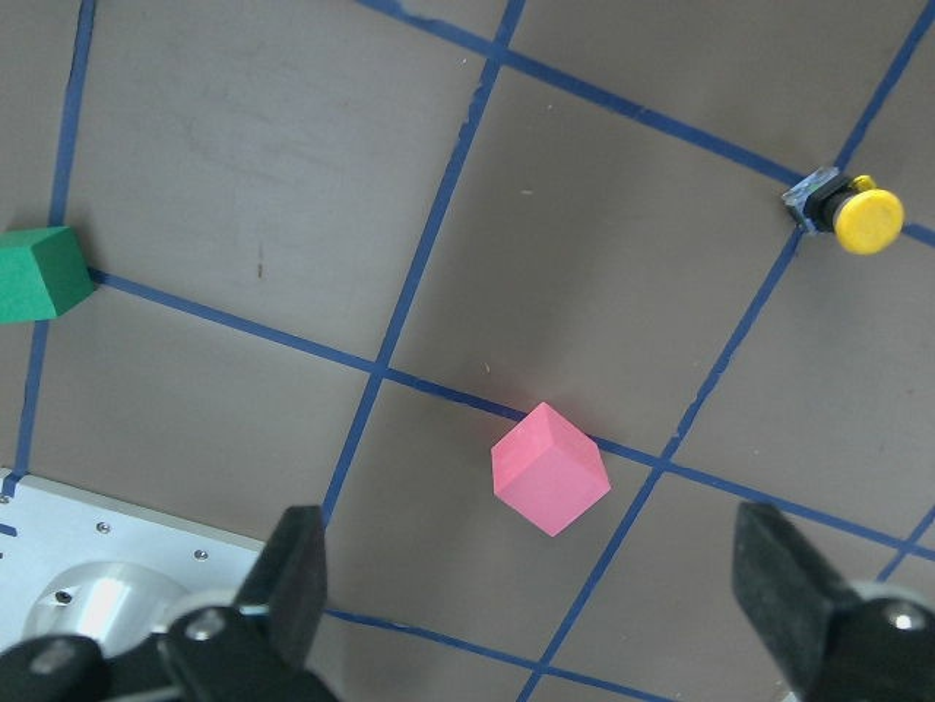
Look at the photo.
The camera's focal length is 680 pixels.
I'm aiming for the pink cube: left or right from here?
Right

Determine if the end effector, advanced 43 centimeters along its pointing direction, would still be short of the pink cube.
No

